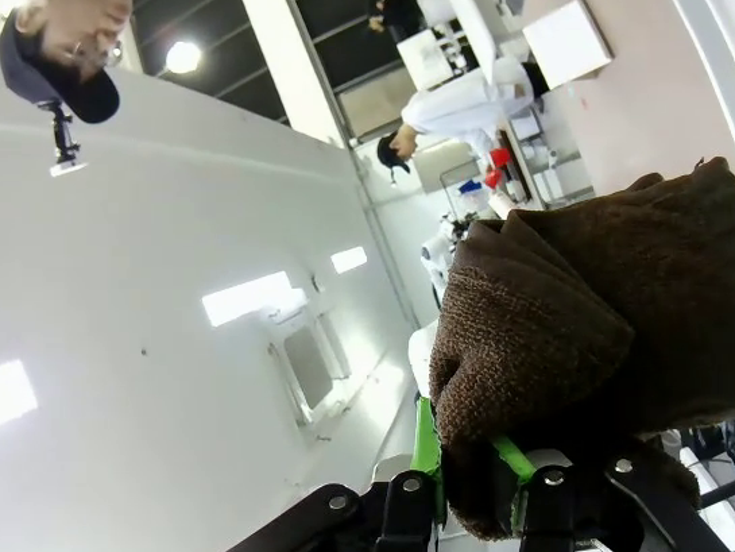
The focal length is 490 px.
1. Report the point-to-point distance between pixel [256, 45] and pixel [248, 296]. (Unit: centimetres) Tell me briefly.
Between pixel [256, 45] and pixel [248, 296], the distance is 496 centimeters.
2. Could you estimate how far pixel [248, 296] is from the camera in centimetres? Answer in a sentence.
From the look of it, pixel [248, 296] is 306 centimeters from the camera.
3. please estimate depth for pixel [256, 45]
(Unit: centimetres) Tell me briefly.
The camera is separated from pixel [256, 45] by 650 centimeters.
4. Depth to pixel [216, 258], please. (Unit: centimetres) Tell me briefly.
The range from the camera to pixel [216, 258] is 287 centimeters.
5. What is the distance between the camera and pixel [463, 123] in centimetres? Tell me briefly.
Looking through the camera, pixel [463, 123] is about 251 centimeters away.
6. distance camera pixel [259, 123]
(Unit: centimetres) Tell me briefly.
The camera sees pixel [259, 123] at a depth of 422 centimeters.
